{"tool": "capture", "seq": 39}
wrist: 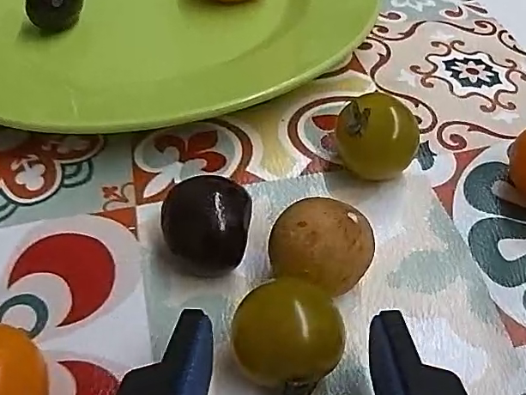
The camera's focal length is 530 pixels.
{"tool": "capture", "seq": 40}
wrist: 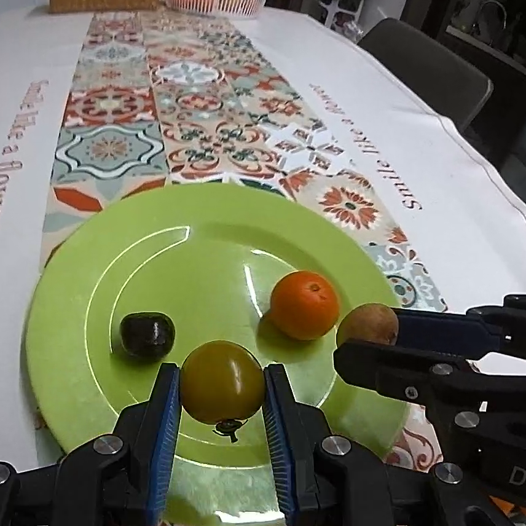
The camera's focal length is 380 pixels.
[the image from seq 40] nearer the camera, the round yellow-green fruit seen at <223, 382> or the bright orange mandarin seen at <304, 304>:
the round yellow-green fruit
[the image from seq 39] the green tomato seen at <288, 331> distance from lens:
11.6 cm
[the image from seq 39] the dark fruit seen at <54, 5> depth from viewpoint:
21.4 cm
